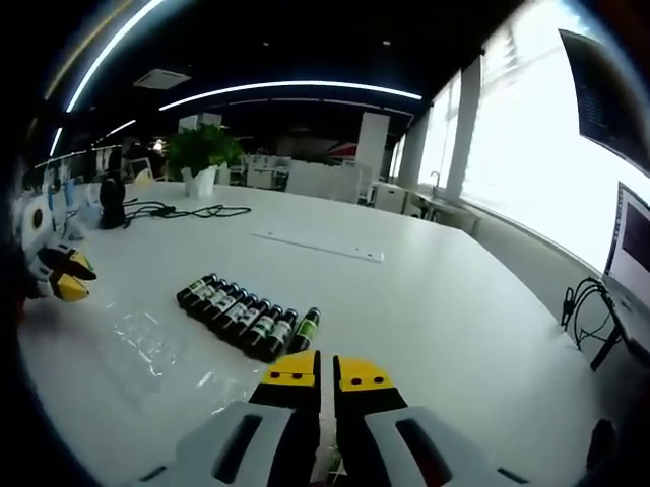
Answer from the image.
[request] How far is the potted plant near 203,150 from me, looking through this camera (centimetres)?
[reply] roughly 65 centimetres
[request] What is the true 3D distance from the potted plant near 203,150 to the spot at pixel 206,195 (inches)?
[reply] roughly 9 inches
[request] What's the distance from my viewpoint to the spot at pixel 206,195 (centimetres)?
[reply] roughly 81 centimetres
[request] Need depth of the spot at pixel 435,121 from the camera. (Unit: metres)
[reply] roughly 3.04 metres
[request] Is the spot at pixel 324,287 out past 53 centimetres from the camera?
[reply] no
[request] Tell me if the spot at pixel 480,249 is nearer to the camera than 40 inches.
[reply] yes
